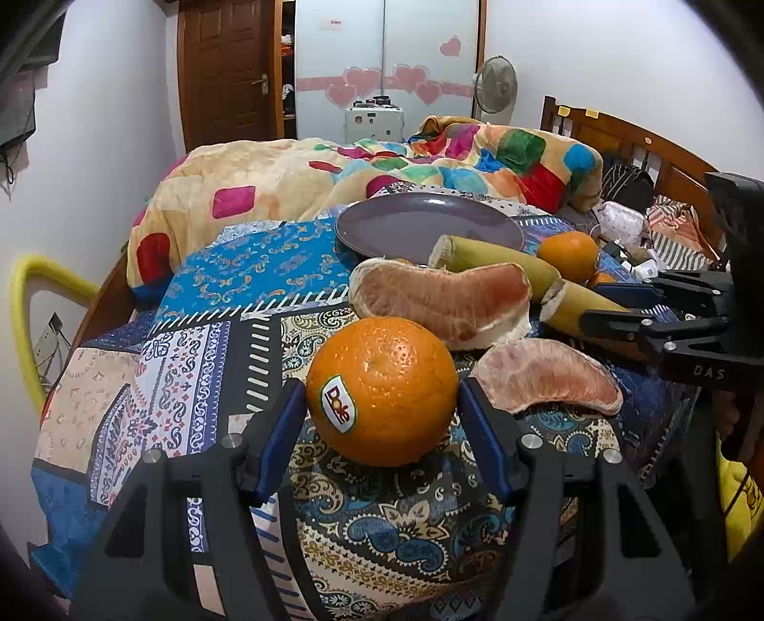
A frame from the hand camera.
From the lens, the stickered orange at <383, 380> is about 0.100 meters away.
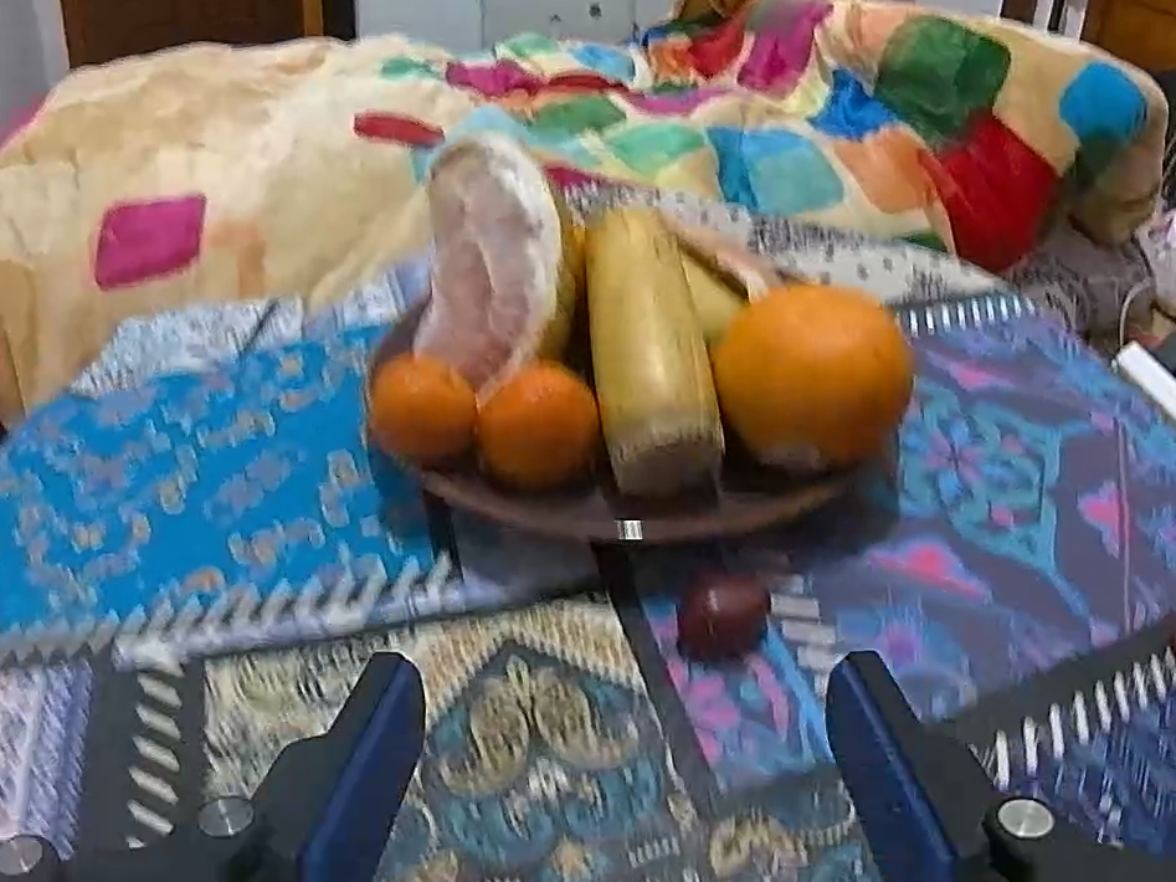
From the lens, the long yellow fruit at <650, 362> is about 0.217 meters away.
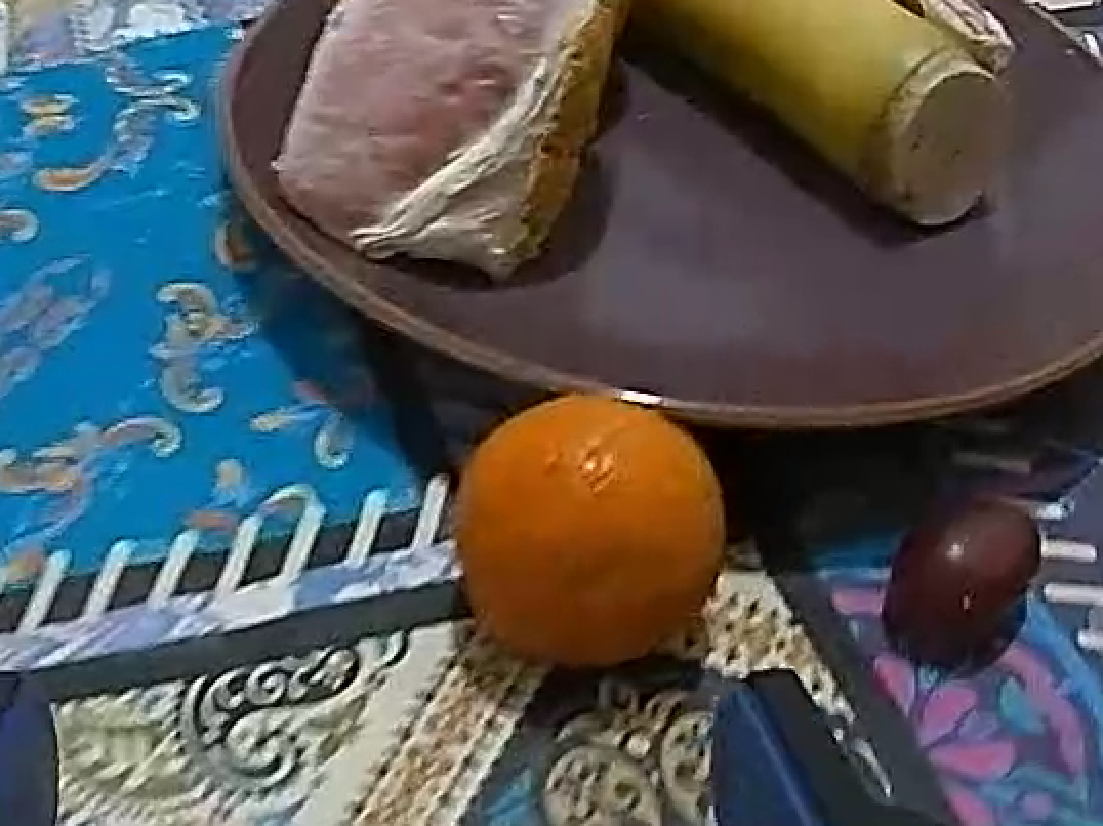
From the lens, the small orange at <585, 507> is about 0.157 meters away.
